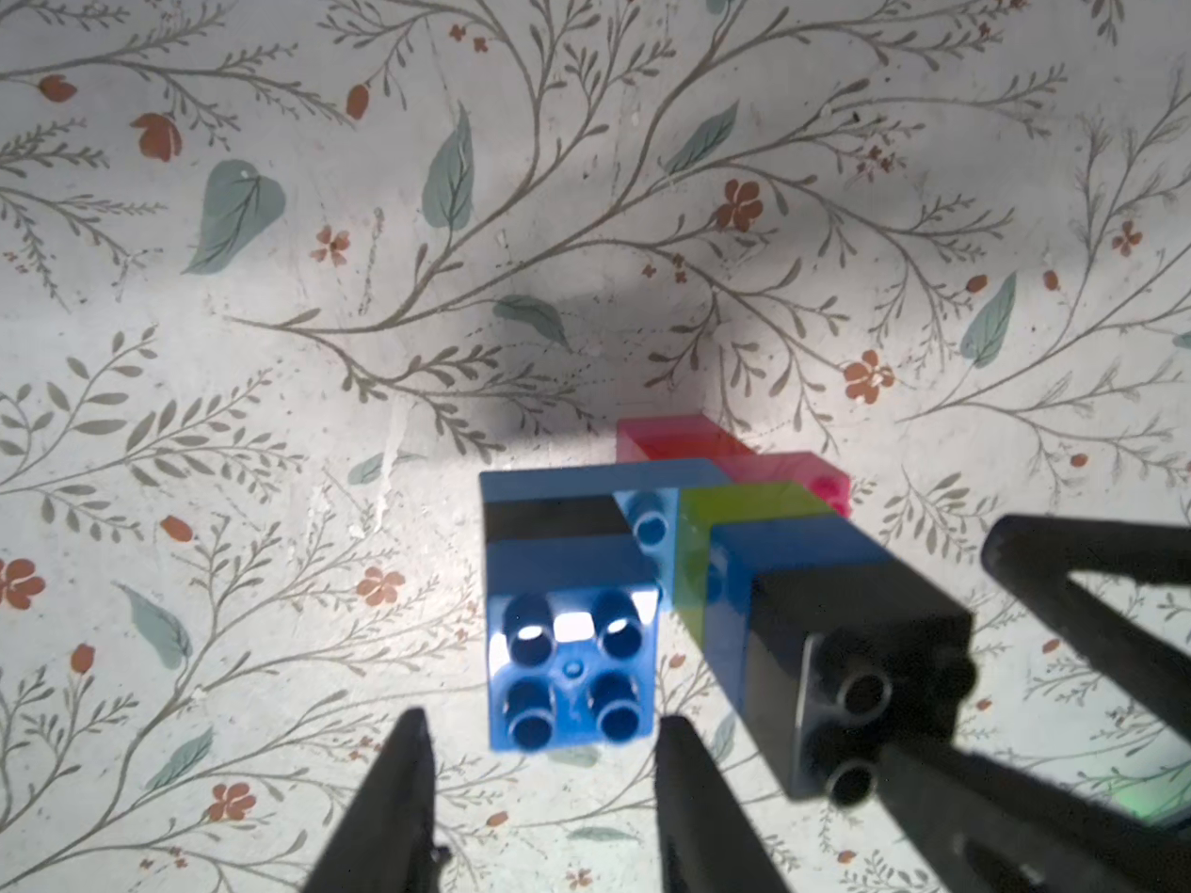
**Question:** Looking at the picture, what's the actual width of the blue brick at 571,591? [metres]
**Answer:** 0.030

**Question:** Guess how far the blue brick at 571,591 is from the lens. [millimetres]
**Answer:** 112

